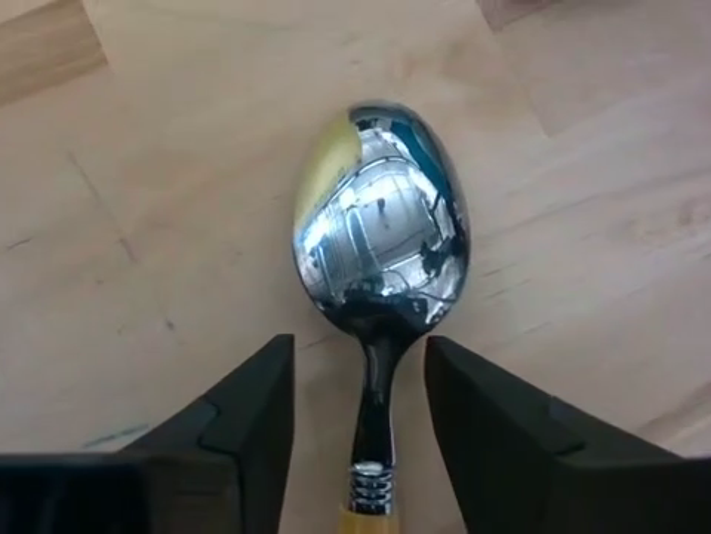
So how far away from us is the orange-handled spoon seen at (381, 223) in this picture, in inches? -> approximately 4.1 inches
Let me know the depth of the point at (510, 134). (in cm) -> approximately 12.9 centimetres
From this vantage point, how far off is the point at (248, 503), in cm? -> approximately 6.2 centimetres
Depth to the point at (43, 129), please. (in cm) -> approximately 11.5 centimetres
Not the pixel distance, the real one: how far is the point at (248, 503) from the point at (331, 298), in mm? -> approximately 49 millimetres
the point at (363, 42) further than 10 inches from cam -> no
